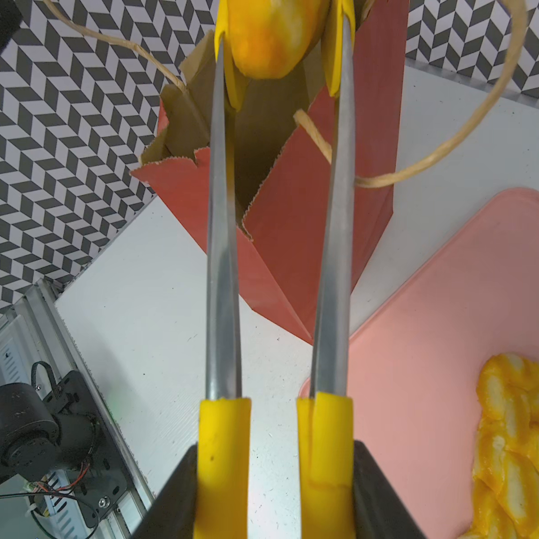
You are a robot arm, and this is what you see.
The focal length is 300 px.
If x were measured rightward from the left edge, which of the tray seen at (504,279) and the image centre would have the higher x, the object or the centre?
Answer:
the object
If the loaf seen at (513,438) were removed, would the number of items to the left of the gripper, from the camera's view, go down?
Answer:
no
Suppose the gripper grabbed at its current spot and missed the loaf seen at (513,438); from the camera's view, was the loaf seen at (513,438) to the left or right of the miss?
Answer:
right
